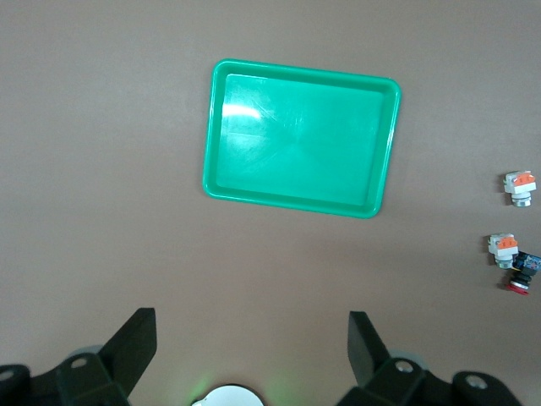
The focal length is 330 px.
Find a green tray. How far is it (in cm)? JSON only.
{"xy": [299, 137], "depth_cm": 61.8}
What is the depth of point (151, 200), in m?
0.652
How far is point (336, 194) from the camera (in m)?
0.636
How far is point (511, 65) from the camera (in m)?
0.579
